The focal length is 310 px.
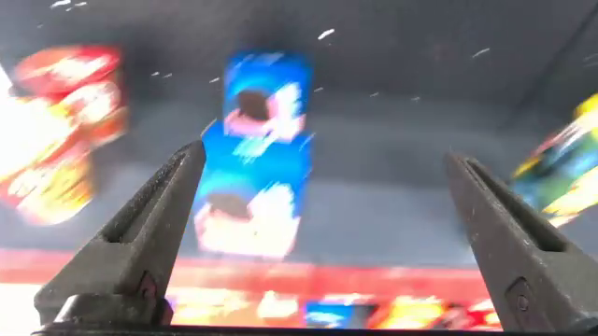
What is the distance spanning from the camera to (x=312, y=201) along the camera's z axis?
40.7 cm

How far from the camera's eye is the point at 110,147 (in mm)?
405

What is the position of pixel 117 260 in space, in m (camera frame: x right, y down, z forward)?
(-0.043, 0.021, 0.072)

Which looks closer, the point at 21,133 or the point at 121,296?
the point at 121,296

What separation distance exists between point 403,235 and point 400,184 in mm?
90

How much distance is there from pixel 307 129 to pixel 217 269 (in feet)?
0.89

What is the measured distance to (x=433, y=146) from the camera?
0.53 metres

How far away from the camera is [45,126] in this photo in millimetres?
280

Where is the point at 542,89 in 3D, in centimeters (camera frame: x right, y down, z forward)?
(43.0, -14.5, 53.0)

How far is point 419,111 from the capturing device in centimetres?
53.8

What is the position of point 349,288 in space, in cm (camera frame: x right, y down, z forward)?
(5.7, 13.0, 33.6)

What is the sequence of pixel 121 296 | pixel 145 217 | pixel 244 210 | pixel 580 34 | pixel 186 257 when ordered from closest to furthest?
pixel 121 296, pixel 145 217, pixel 244 210, pixel 186 257, pixel 580 34

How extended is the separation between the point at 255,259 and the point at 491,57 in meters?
0.47

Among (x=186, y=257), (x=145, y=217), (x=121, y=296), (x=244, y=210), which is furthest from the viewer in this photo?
(x=186, y=257)

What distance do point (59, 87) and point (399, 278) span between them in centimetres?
42.9

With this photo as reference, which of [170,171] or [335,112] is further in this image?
[335,112]

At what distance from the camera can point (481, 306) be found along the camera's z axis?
372 millimetres

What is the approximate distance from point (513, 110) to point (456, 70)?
0.549ft

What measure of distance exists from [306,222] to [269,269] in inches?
3.07

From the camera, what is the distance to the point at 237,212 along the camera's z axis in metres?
0.26

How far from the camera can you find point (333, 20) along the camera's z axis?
0.42 m

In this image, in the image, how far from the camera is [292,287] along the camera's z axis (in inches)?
12.83

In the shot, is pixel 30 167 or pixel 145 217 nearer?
pixel 145 217
